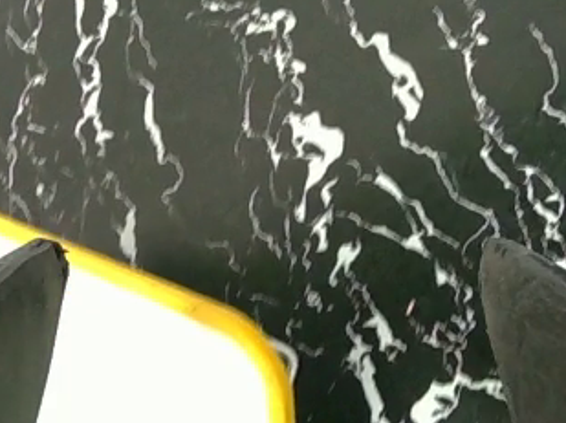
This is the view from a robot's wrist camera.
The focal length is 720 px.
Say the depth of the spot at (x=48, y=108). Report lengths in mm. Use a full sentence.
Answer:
The depth of the spot at (x=48, y=108) is 471 mm.
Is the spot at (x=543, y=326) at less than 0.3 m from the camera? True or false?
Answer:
True
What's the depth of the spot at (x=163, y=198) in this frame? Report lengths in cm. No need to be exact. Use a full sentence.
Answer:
Looking through the camera, the spot at (x=163, y=198) is about 41 cm away.
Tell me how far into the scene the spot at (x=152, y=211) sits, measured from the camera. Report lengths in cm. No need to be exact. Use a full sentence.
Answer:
Relative to the camera, the spot at (x=152, y=211) sits at a depth of 41 cm.
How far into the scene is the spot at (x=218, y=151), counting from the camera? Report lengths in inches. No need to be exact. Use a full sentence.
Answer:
In this image, the depth of the spot at (x=218, y=151) is roughly 16 in.
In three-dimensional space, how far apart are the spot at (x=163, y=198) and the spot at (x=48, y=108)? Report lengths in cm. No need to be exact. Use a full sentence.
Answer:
From the spot at (x=163, y=198) to the spot at (x=48, y=108) it is 12 cm.
